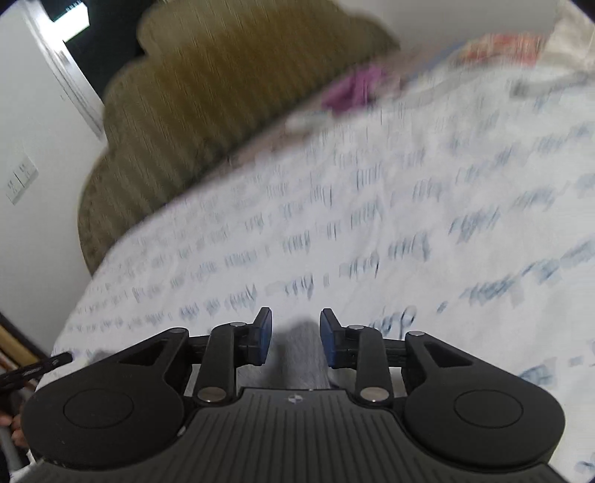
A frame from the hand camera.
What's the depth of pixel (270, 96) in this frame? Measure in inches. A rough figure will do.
42 inches
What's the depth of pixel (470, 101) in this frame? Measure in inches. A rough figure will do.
11 inches
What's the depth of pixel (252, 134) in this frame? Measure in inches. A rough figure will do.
42 inches
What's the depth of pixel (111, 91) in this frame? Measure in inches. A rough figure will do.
28 inches
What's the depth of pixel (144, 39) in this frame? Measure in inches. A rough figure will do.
28 inches
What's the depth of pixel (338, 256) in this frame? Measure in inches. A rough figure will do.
9 inches
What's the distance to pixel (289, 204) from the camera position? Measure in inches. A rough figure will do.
14 inches
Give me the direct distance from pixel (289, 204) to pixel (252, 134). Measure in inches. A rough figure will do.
33 inches
